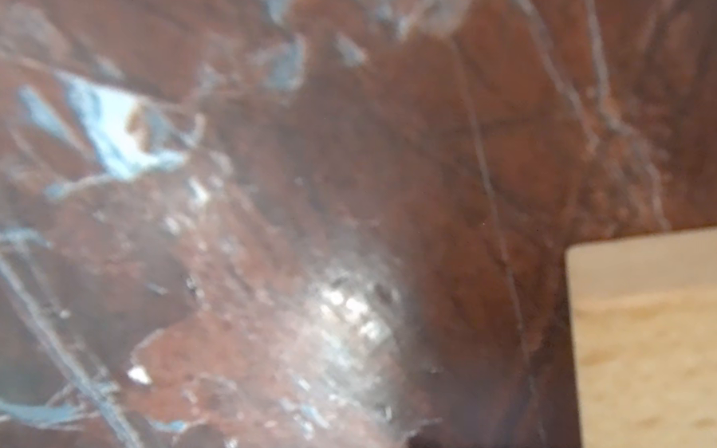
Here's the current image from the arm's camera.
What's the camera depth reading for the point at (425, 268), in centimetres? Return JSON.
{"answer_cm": 7}

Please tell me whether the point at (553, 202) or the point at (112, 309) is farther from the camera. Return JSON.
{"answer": "point at (112, 309)"}

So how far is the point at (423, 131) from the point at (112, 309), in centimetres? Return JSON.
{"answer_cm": 5}

